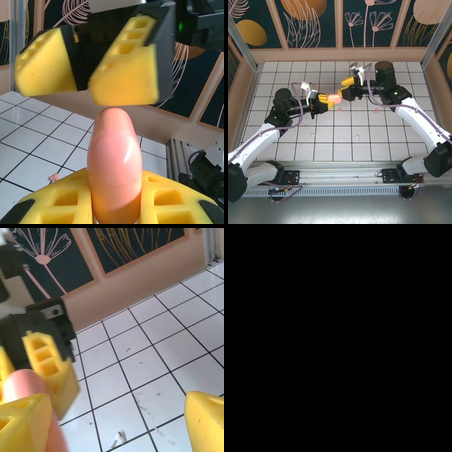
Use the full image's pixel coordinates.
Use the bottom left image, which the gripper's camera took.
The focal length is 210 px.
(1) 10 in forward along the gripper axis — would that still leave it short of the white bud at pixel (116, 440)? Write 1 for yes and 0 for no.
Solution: 0
